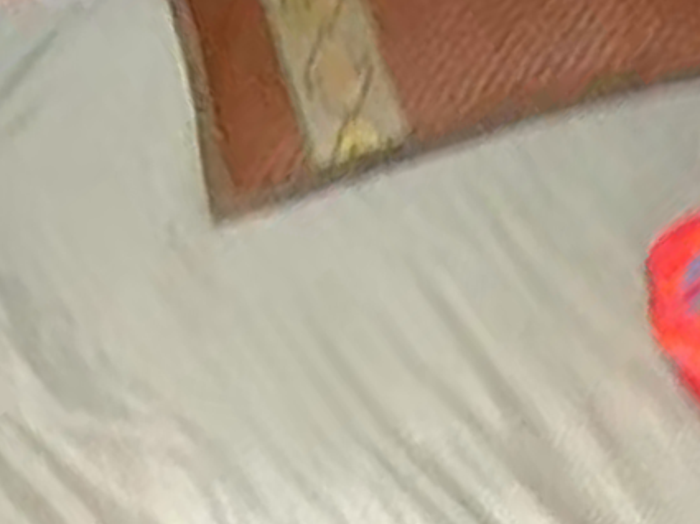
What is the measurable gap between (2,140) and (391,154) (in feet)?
1.164

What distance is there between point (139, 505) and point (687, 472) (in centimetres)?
39.8

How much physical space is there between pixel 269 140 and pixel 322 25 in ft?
0.413

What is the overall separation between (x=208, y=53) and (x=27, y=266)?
254mm

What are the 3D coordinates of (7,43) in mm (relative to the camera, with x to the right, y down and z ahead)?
(-325, -208, 1237)

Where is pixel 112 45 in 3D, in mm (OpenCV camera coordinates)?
(-225, -206, 1228)

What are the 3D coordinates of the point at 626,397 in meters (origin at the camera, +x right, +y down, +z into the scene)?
(0.214, 0.105, 0.970)

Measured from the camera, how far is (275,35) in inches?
45.43

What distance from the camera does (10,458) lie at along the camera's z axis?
3.081 feet

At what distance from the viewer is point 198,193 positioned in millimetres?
1128

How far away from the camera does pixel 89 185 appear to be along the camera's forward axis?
1.148m

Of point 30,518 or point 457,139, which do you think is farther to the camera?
point 457,139

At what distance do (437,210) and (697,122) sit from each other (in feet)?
0.841

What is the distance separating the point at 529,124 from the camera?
1158 millimetres

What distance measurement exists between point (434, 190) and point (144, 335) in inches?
10.99

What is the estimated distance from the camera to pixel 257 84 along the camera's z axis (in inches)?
44.97

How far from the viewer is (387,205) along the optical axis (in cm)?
111.1

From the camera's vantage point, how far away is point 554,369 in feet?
3.258

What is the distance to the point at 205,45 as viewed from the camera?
119.8 cm

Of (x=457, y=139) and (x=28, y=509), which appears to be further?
(x=457, y=139)
